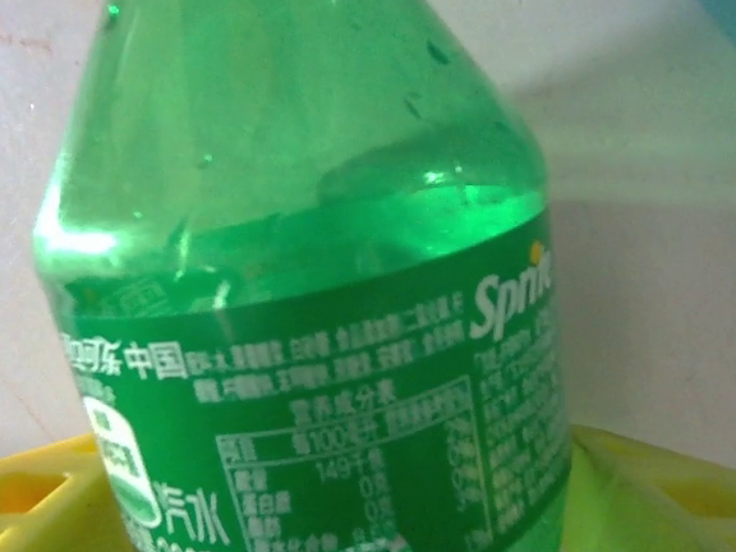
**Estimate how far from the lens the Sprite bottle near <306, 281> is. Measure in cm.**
5.5 cm.

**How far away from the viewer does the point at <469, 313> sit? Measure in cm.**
6.0 cm.

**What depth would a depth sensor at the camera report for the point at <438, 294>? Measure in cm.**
5.8 cm.

